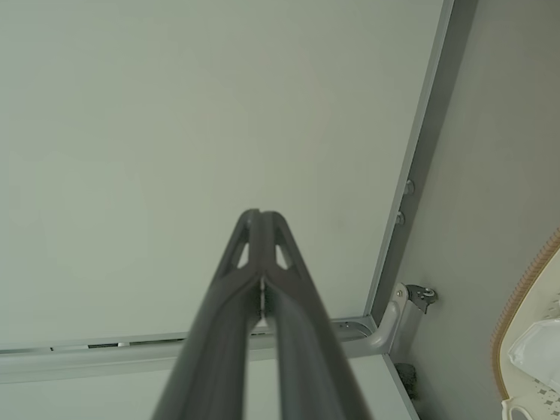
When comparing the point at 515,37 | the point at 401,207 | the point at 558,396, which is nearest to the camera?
the point at 558,396

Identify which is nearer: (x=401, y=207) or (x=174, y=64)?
(x=174, y=64)

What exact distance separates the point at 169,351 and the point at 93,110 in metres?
0.591

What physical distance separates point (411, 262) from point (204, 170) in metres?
0.565

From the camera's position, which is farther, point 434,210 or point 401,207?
point 401,207

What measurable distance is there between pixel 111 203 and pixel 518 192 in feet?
2.441

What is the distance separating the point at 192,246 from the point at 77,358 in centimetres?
38.6

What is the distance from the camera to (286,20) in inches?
24.54

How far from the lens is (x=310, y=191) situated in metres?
0.823

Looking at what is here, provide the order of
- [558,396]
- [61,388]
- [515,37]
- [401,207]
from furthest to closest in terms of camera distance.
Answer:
[401,207] > [61,388] > [515,37] > [558,396]

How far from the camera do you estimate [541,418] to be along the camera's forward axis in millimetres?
458

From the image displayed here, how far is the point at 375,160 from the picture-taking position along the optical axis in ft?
2.642

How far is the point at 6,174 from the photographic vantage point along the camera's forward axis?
0.665 metres

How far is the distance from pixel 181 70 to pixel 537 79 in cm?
57.0

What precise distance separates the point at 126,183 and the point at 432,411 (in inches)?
34.00

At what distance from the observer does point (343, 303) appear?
1.042 metres

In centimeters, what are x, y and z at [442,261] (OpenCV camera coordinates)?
(34.9, 11.2, 83.7)

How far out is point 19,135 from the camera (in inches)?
24.81

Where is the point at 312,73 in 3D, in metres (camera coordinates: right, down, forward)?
(0.060, -0.253, 0.680)

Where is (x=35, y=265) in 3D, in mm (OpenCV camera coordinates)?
(-549, 127, 792)

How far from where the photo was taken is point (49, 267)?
799 mm

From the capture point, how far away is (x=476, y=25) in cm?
68.6
